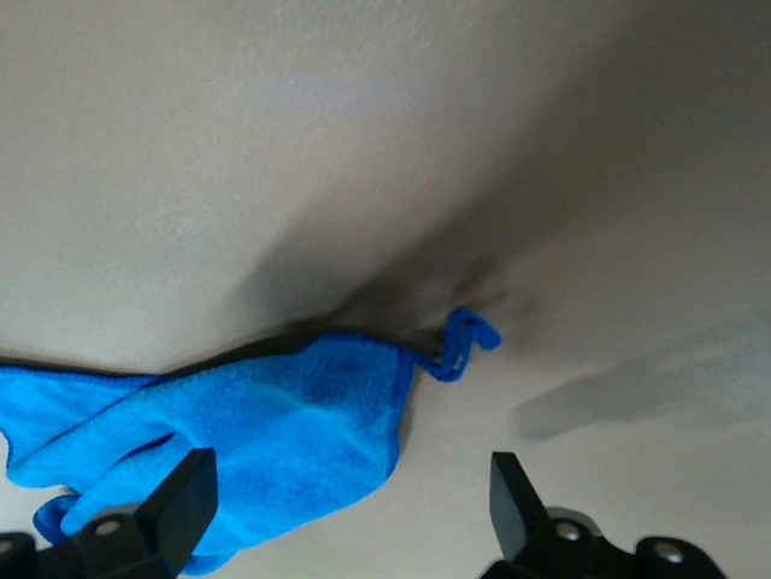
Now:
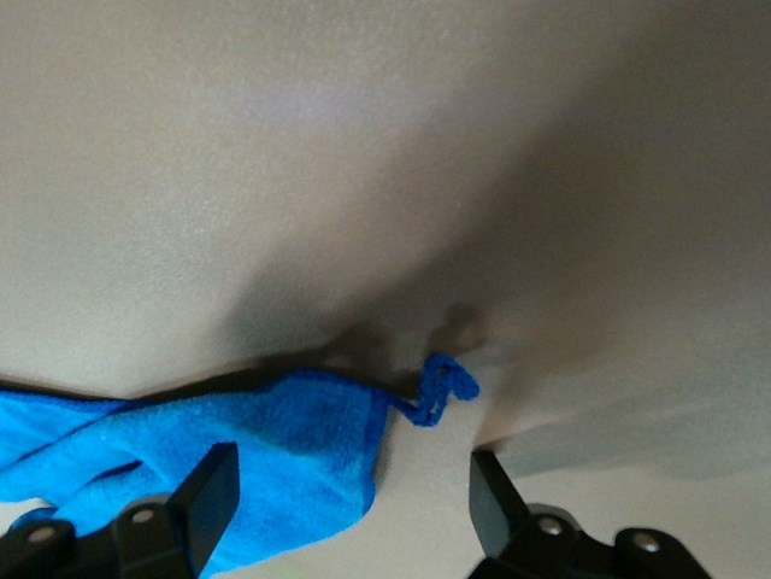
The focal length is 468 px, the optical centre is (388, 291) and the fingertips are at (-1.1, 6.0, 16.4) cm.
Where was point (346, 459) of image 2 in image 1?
[375, 413]
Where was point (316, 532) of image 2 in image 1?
[340, 498]
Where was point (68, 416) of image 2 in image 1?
[99, 394]
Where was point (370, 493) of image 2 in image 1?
[394, 453]
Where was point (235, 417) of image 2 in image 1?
[270, 378]
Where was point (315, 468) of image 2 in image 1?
[344, 426]
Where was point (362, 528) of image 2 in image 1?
[381, 496]
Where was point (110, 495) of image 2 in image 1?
[142, 468]
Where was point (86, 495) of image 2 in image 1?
[115, 473]
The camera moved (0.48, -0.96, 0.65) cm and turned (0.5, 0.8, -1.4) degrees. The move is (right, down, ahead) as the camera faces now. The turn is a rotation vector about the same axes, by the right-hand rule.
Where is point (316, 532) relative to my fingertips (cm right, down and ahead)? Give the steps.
In image 1: (340, 498)
Lens distortion: small
Without the rotation = (340, 498) rotated by (-0.5, -0.8, 1.4) degrees = (328, 502)
Disparity in y = 502 − 532 = -30 px
Pixels from centre = 502 − 291 = 211 px
Depth = (focal length × move down − pixels from centre × move ahead) ÷ disparity = (468 × (-0.96) − 211 × 0.65) ÷ (-30) = (-449.28 − 137.15) ÷ (-30) = -586.43 ÷ (-30) = 19.5 cm
Right of the camera = (x − centre x) × depth ÷ focal length = (316 − 388) × 19.5 ÷ 468 = -3.0 cm
Down from the camera = (y − centre y) × depth ÷ focal length = (532 − 291) × 19.5 ÷ 468 = 10.0 cm
Offset = (right, down, depth) − fingertips = (-3.0, 10.0, 19.5) − (-1.1, 6.0, 16.4) = (-1.9, 4.0, 3.1) cm
Is that point where the fingertips would close? no
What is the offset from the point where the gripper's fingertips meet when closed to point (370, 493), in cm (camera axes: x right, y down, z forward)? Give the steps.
In image 1: (394, 453)
Lens distortion: small
Without the rotation = (394, 453) rotated by (-0.5, -0.8, 1.4) degrees = (383, 458)
Disparity in y = 458 − 493 = -35 px
Pixels from centre = 458 − 291 = 167 px
Depth = (focal length × move down − pixels from centre × move ahead) ÷ disparity = (468 × (-0.96) − 167 × 0.65) ÷ (-35) = (-449.28 − 108.55) ÷ (-35) = -557.83 ÷ (-35) = 15.9 cm
Right of the camera = (x − centre x) × depth ÷ focal length = (370 − 388) × 15.9 ÷ 468 = -0.6 cm
Down from the camera = (y − centre y) × depth ÷ focal length = (493 − 291) × 15.9 ÷ 468 = 6.9 cm
Offset = (right, down, depth) − fingertips = (-0.6, 6.9, 15.9) − (-1.1, 6.0, 16.4) = (0.5, 0.9, -0.5) cm
Is that point where the fingertips would close? yes
